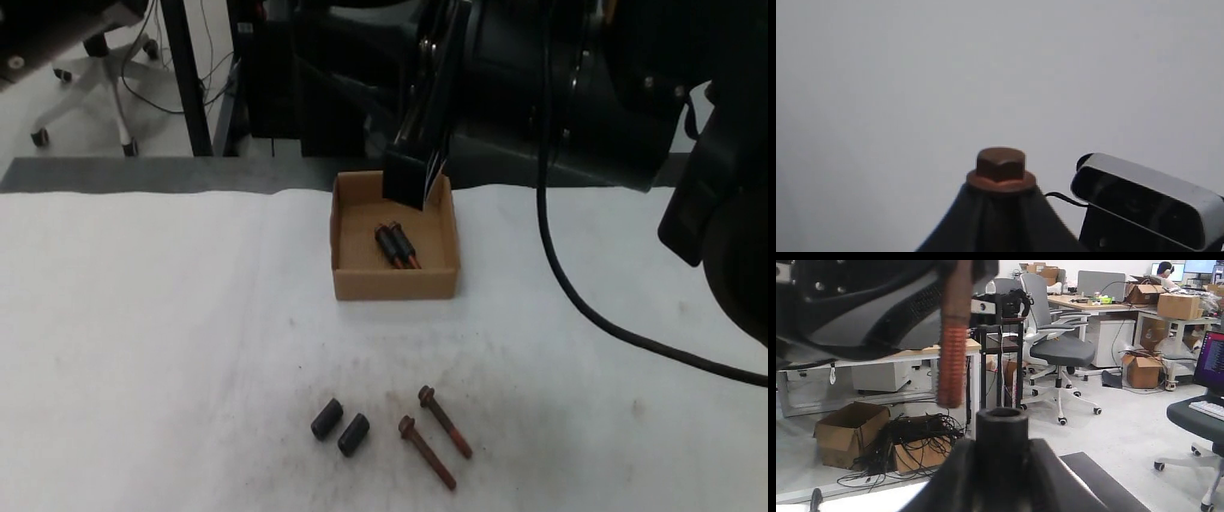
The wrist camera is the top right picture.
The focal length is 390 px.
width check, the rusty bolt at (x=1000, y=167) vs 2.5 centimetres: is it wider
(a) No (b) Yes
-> (a)
